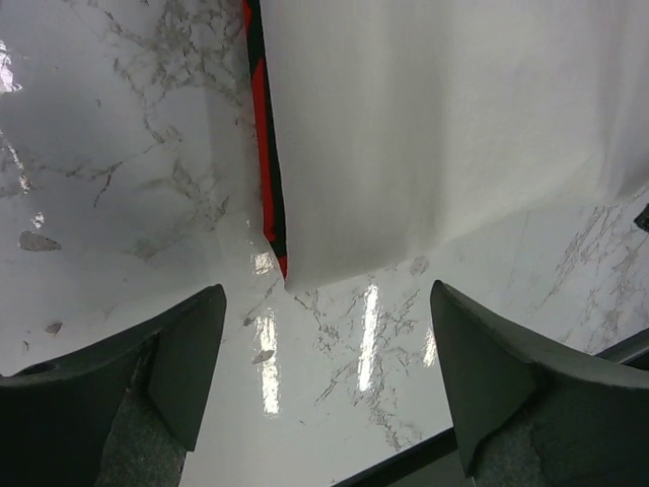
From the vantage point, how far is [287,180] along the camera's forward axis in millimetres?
135

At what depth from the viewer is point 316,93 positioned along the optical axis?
12.5cm

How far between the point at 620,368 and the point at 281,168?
0.343ft

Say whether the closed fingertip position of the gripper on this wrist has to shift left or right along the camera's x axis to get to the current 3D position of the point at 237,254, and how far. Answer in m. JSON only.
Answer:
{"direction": "left", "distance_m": 0.035}

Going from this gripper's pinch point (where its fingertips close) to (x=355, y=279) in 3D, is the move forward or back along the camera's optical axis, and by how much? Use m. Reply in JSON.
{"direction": "forward", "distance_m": 0.047}

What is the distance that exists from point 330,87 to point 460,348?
8.9 cm

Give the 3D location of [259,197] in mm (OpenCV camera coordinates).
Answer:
(-27, -18, 153)

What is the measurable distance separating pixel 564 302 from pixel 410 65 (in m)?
0.262

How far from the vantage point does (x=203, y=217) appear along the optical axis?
14.6 centimetres

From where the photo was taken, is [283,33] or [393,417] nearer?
[283,33]

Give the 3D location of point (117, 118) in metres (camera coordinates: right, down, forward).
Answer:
(-0.065, -0.039, 0.120)

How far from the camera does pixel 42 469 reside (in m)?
0.060

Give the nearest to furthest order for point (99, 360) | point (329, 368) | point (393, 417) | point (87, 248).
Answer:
point (99, 360) < point (87, 248) < point (329, 368) < point (393, 417)

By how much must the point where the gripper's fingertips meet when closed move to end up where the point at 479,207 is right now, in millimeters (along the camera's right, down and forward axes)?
(62, -34, 12)

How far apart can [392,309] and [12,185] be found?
0.173 metres

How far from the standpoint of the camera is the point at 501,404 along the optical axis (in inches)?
3.43

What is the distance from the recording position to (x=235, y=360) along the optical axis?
0.184m

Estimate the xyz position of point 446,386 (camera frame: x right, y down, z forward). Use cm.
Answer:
(3.8, 4.6, 12.9)

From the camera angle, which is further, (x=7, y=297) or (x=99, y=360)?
(x=7, y=297)

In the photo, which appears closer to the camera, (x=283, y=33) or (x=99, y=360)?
(x=99, y=360)

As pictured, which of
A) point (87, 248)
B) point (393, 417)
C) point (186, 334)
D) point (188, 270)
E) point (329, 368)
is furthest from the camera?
point (393, 417)

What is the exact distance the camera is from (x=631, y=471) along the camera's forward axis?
5.4cm

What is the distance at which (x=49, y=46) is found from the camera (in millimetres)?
106

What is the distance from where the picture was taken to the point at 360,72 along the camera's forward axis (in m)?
0.127

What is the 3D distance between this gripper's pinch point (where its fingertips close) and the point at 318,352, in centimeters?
6.9

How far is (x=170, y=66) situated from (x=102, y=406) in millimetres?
98

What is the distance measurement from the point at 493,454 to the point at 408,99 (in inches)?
4.26
